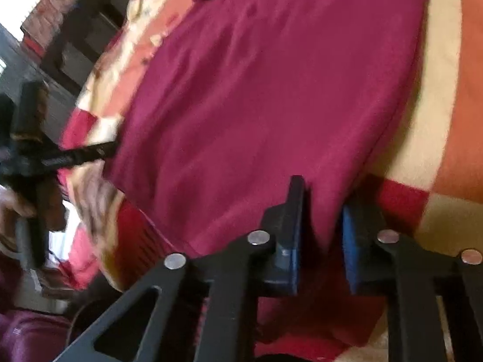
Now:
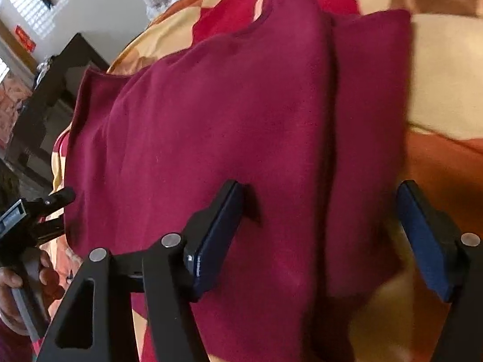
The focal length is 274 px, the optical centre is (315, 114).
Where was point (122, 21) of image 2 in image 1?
out of view
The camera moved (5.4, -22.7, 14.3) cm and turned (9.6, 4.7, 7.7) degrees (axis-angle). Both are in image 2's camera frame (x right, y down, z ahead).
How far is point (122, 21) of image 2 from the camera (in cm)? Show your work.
In image 1: out of view, so can't triangulate
Depth by eye: about 125.3 cm
